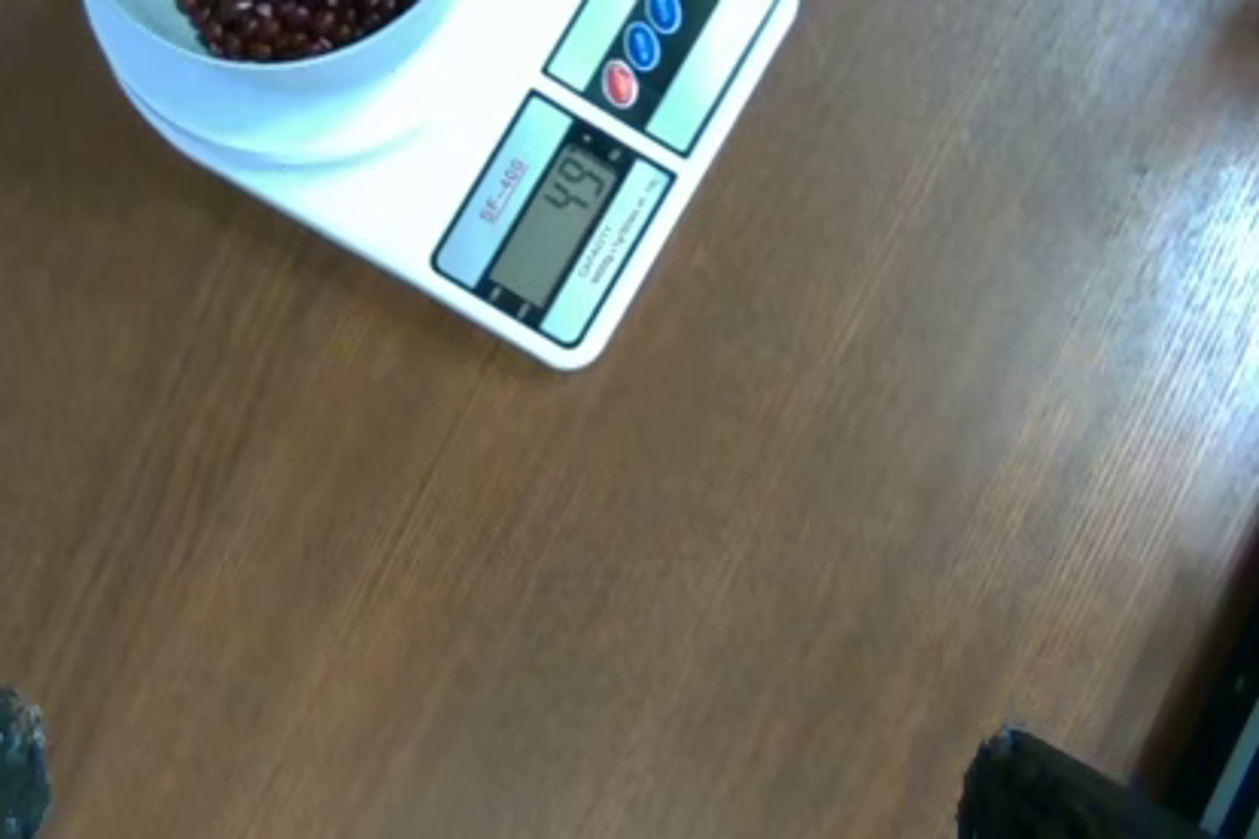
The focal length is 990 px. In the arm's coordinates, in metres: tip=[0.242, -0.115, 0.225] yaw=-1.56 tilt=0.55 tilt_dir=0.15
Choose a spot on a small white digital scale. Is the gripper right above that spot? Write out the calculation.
Small white digital scale: pixel (494, 165)
Spot straight below the gripper: (576, 593)
Error right in the picture ~ -0.027 m
Error up in the picture ~ 0.138 m
Picture right, in the arm's axes = (cos(yaw), sin(yaw)) = (cos(-1.56), sin(-1.56)) = (0.011, -1.000)
Picture up, in the arm's axes = (-sin(yaw), cos(yaw)) = (1.000, 0.011)
Move = error right * picture right + error up * picture up = -0.027 * (0.011, -1.000) + 0.138 * (1.000, 0.011) = (0.138, 0.029) m
Goal = tip + move = (0.242, -0.115) + (0.138, 0.029) = (0.380, -0.086) m
Distance to move = sqrt(0.138**2 + 0.029**2) = 0.141 m
Lined up (within 0.02 m)? 0.141 >= 0.02, so no
